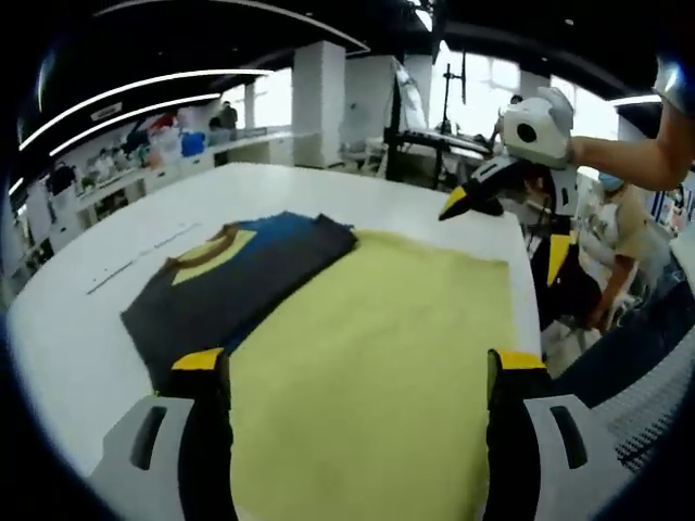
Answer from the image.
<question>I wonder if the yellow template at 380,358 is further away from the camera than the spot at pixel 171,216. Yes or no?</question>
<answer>No.</answer>
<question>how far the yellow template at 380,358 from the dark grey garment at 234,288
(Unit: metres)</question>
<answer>0.169 meters.</answer>
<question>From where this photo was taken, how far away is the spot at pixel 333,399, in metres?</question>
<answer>0.139 meters.</answer>
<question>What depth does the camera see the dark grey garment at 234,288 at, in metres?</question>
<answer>0.225 meters.</answer>
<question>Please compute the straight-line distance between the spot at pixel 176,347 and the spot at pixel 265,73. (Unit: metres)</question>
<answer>6.119 meters.</answer>
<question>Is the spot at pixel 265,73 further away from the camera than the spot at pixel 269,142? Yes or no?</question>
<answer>Yes.</answer>
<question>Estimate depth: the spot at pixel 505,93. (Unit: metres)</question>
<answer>2.713 meters.</answer>
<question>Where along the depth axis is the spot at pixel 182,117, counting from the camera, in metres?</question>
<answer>3.535 meters.</answer>
